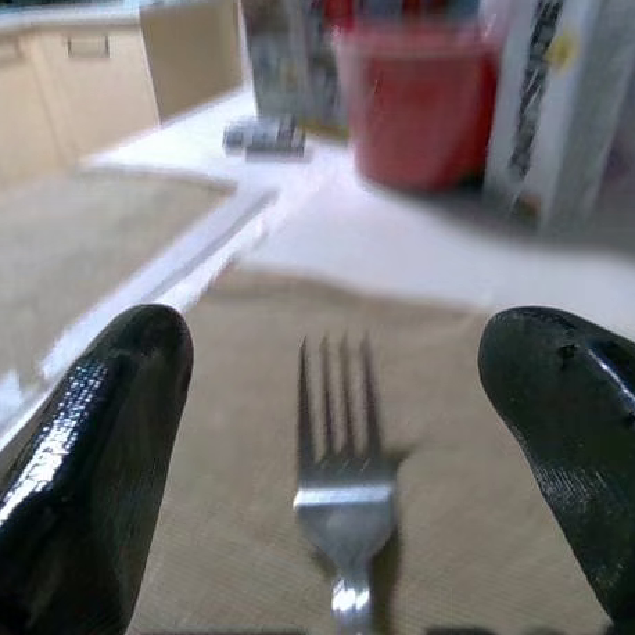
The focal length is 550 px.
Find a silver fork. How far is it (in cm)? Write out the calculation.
Position in the image: (344, 502)
Endpoints: (298, 485), (394, 485)
Span in the image = 394 - 298 = 96 px
Actual span ~ 2.6 cm
Distance from the camera = focal length * actual span / span in the image = 550 * 2.6 / 96 = 14.9 cm
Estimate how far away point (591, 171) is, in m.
0.257
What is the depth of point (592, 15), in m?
0.214
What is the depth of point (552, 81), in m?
0.238
